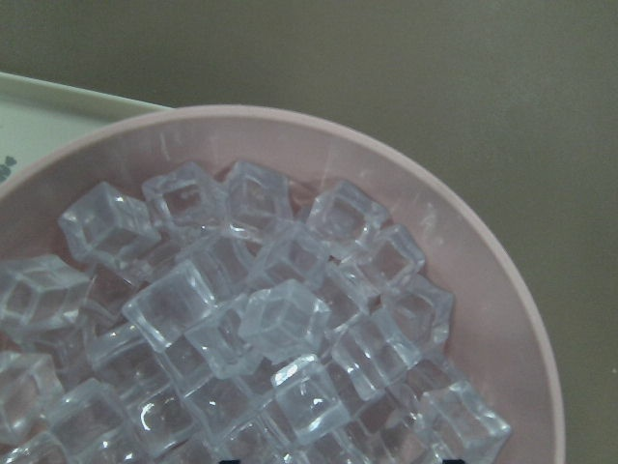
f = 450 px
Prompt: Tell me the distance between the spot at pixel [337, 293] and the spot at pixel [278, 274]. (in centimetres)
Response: 2 centimetres

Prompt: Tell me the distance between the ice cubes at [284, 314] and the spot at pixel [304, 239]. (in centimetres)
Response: 3 centimetres

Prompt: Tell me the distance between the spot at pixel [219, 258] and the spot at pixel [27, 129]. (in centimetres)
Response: 13 centimetres

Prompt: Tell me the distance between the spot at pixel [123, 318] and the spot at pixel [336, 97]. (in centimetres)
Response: 15 centimetres

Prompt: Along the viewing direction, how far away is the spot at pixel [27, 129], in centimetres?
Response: 22 centimetres

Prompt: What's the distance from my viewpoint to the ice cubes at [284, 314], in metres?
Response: 0.16 metres

